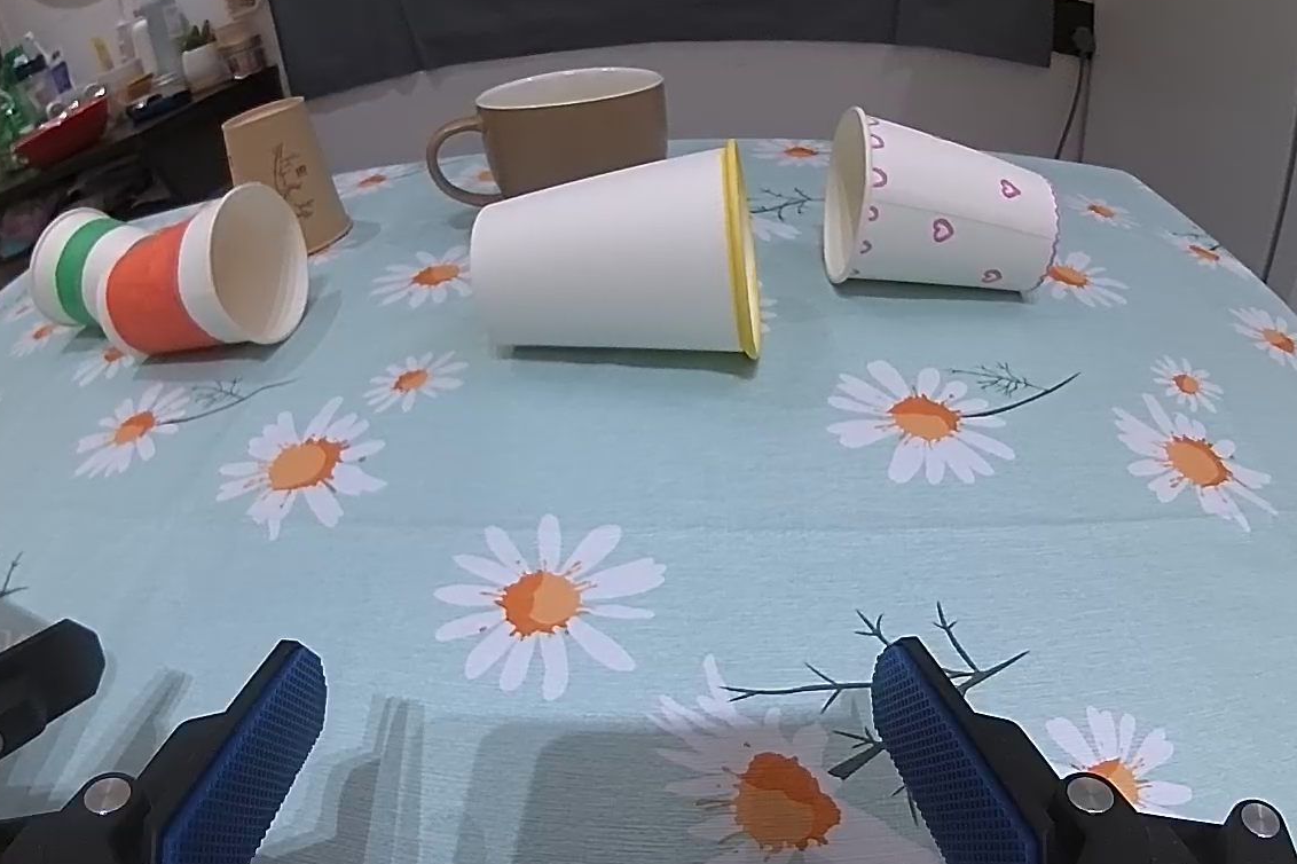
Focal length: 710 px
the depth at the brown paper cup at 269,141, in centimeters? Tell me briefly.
The z-distance from the camera to the brown paper cup at 269,141 is 33.0 cm.

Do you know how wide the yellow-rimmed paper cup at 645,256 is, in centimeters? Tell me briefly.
The yellow-rimmed paper cup at 645,256 has a width of 5.7 cm.

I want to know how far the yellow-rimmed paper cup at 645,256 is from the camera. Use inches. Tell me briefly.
The range from the camera to the yellow-rimmed paper cup at 645,256 is 8.1 in.

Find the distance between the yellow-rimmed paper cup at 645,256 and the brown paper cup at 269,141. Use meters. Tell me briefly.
The yellow-rimmed paper cup at 645,256 and the brown paper cup at 269,141 are 0.255 m apart.

